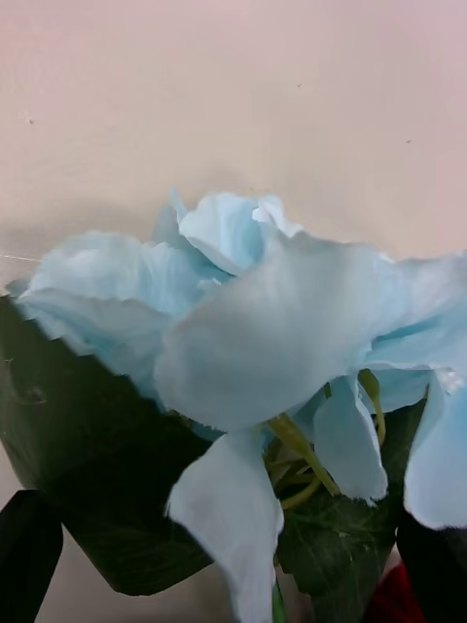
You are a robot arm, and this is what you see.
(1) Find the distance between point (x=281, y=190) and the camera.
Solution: About 137 mm.
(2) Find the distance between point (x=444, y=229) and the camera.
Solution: About 158 mm.
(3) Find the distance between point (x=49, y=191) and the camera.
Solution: About 117 mm.
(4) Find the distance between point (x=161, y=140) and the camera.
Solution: About 124 mm.
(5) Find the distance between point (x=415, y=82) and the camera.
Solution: About 147 mm.
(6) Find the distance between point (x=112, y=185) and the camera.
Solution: About 121 mm.
